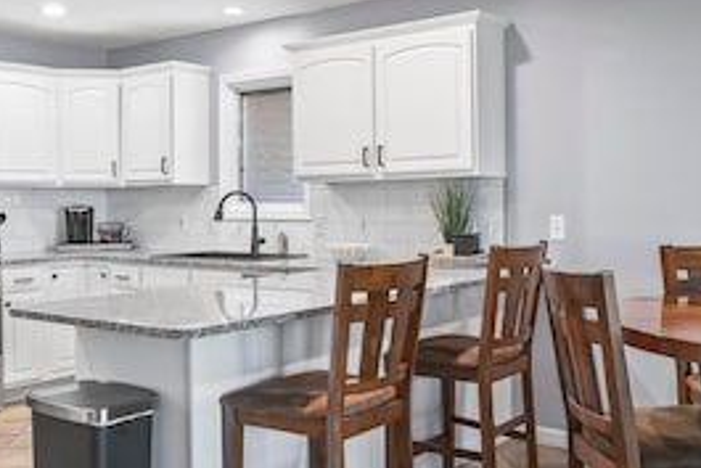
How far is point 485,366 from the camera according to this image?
3.17 meters

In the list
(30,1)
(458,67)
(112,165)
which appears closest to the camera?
(458,67)

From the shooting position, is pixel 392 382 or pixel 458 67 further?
pixel 458 67

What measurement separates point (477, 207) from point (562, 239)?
50 centimetres

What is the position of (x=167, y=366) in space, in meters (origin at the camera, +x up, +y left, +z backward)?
(-0.41, 0.56, -2.60)

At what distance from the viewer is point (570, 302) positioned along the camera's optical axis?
6.69ft

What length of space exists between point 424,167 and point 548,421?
4.75 ft

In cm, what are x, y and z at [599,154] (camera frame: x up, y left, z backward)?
(40, -124, -410)

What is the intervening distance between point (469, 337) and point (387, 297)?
119 centimetres

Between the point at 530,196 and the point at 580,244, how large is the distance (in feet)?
1.19

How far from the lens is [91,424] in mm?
2391

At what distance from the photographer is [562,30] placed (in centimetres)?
420

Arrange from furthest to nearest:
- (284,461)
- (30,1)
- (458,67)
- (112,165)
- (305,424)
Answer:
(112,165) → (30,1) → (458,67) → (284,461) → (305,424)

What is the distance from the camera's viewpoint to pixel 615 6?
4.04 meters

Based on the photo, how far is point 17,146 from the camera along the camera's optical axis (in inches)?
218

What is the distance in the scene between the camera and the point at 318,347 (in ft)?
9.91

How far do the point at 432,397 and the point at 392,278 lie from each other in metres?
1.46

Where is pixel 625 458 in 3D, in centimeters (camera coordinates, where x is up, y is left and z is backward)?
(-51, -62, -189)

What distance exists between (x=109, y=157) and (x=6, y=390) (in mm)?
1683

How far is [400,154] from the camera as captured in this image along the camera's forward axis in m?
4.39

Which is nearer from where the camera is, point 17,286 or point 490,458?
point 490,458

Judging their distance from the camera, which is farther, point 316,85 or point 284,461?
point 316,85

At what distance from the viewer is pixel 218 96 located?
5731 millimetres
